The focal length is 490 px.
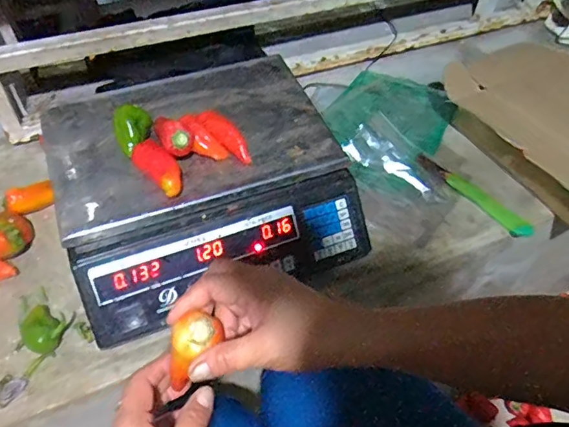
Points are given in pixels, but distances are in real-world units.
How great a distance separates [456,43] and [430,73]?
0.441 ft

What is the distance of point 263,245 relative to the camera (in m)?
0.578

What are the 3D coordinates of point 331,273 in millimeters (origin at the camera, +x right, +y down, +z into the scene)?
(58, 75, 605)

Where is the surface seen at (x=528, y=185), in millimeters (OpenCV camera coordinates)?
(360, -41, 718)

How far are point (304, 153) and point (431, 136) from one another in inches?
11.36

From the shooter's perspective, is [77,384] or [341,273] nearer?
[77,384]

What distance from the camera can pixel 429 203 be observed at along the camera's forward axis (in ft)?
2.311

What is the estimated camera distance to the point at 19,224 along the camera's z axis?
2.070 feet

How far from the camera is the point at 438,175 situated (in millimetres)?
734

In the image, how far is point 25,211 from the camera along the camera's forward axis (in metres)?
0.637

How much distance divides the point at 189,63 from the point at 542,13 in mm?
750

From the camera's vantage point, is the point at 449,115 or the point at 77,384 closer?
the point at 77,384

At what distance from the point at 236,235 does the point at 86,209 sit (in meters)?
0.167

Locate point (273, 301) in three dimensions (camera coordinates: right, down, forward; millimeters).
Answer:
(-7, 61, 338)

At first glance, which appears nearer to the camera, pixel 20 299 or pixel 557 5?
pixel 20 299

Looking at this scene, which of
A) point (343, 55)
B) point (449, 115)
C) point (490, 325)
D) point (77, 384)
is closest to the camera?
point (490, 325)

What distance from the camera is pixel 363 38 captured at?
886 mm

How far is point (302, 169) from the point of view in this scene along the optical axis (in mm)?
569

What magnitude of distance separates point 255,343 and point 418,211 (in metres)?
0.442

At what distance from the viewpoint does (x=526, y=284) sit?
1107 mm

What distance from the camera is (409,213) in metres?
0.699

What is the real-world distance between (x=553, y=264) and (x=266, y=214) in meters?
0.766

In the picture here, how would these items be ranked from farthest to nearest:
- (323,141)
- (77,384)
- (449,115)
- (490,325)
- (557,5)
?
(557,5)
(449,115)
(323,141)
(77,384)
(490,325)
